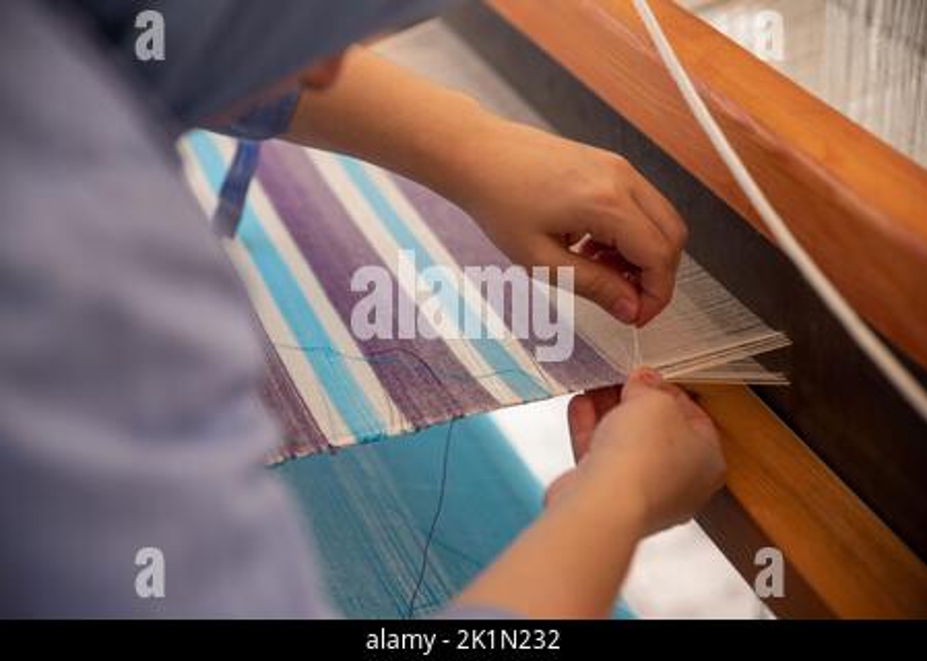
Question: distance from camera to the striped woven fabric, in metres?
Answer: 0.861

